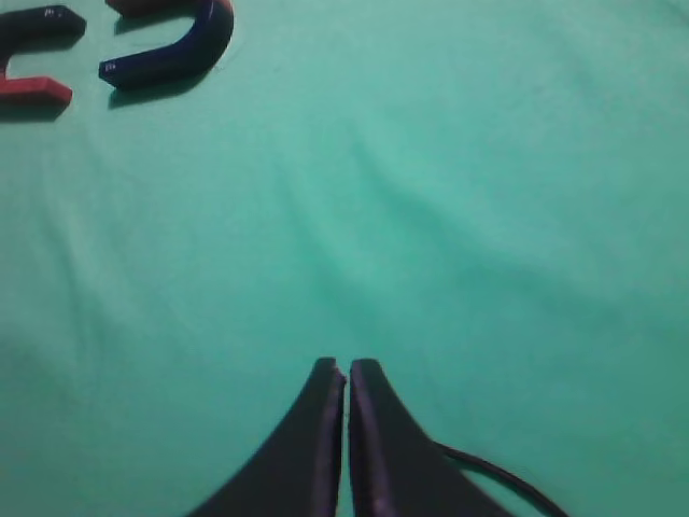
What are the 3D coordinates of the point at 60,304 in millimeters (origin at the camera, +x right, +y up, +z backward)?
(-173, -40, -323)

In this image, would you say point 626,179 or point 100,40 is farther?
point 100,40

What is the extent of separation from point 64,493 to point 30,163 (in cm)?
21.6

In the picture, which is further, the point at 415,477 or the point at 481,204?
the point at 481,204

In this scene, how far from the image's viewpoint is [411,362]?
253 mm

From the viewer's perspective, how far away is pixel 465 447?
23.6cm

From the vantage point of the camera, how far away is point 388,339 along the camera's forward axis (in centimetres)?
26.0

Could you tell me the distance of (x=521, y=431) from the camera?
0.231m

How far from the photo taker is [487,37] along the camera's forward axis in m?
0.281

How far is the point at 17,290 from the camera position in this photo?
0.334 m

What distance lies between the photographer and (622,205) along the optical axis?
24.0 centimetres

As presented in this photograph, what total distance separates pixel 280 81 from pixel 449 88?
0.103 meters

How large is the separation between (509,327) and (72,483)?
0.244 m

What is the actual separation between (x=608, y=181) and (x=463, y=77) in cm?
9.1

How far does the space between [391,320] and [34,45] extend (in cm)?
33.0

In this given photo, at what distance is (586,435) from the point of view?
0.729 feet

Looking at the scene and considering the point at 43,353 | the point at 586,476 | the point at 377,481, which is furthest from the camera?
the point at 43,353

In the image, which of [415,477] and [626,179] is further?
[626,179]

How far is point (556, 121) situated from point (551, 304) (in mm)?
90

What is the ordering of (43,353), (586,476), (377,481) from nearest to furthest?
(377,481)
(586,476)
(43,353)

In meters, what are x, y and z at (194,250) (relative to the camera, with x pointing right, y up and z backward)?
(-0.089, -0.007, -0.310)

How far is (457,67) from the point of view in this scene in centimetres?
28.3

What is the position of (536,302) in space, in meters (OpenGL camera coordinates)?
(0.086, -0.029, -0.241)
